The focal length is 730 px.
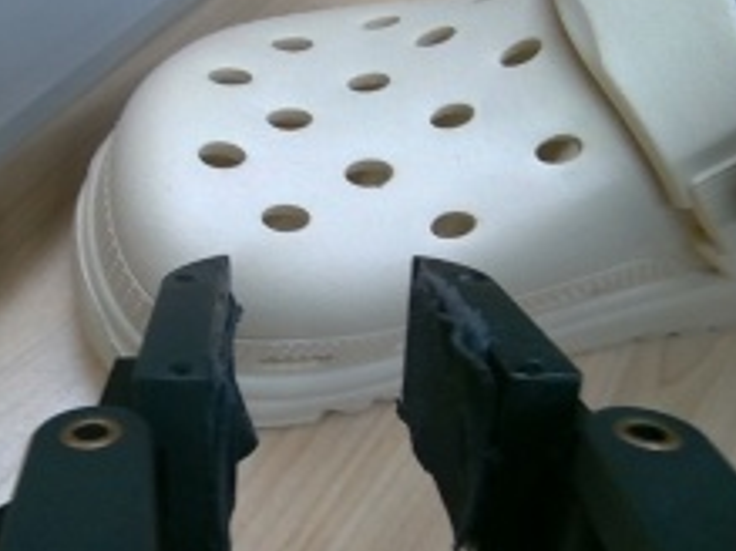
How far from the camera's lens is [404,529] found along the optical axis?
0.194 meters

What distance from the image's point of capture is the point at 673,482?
70 millimetres

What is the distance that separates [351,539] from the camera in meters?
0.188

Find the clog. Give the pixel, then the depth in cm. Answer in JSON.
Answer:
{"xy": [378, 159], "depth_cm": 16.1}

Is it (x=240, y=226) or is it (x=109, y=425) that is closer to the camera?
(x=109, y=425)

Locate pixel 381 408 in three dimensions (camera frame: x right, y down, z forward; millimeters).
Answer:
(3, 38, 208)

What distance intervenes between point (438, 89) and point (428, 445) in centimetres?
9.8

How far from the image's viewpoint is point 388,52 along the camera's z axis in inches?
7.02

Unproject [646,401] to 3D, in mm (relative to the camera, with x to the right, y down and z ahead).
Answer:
(84, 39, 238)

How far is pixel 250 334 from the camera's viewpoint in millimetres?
150

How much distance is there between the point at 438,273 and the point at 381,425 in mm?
108

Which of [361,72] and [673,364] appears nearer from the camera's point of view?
[361,72]

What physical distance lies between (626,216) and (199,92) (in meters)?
0.097

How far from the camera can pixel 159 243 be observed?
140mm

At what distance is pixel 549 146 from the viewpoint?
0.167 meters

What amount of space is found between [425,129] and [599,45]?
0.125 ft

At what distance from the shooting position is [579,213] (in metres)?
0.166

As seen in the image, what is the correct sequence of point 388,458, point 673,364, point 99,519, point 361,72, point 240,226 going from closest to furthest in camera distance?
point 99,519 < point 240,226 < point 361,72 < point 388,458 < point 673,364
